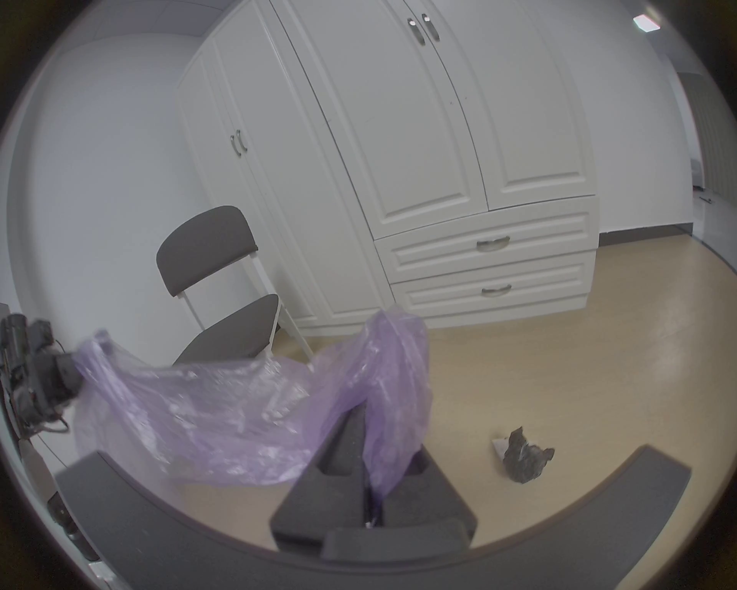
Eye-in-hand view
Comparing pixel [458, 264] and pixel [488, 451], the smaller distance from the camera belongs to pixel [488, 451].
Pixel [440, 237] has a depth from the camera of 62 centimetres.
The depth of pixel [445, 370] is 65 centimetres.
The z-distance from the camera to pixel [260, 320] is 46 centimetres.
Comparing pixel [217, 357] with pixel [334, 210], the nearer to the camera is pixel [217, 357].
